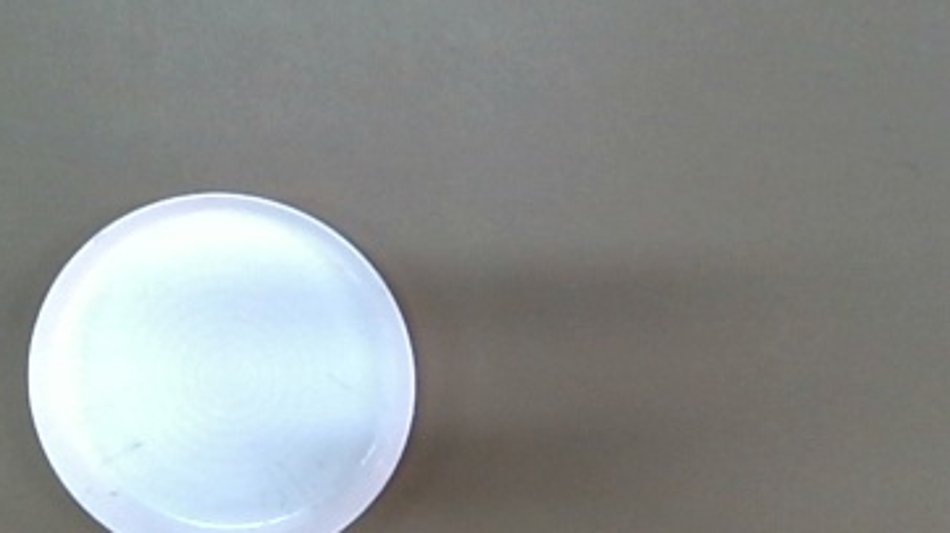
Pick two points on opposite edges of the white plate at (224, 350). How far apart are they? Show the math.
True size: about 18.4 cm
Opposite edges: (30, 380), (413, 380)
Size in the image = 413 - 30 = 383 px
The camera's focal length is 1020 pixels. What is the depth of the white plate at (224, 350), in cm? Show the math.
Distance from the camera = focal length * true size / size in the image = 1020 * 18.4 / 383 = 49.0 cm
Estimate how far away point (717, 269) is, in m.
0.504
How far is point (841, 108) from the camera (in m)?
0.491
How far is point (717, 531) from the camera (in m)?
0.530
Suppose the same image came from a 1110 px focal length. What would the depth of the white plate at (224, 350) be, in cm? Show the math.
Distance from the camera = focal length * true size / size in the image = 1110 * 18.4 / 383 = 53.3 cm
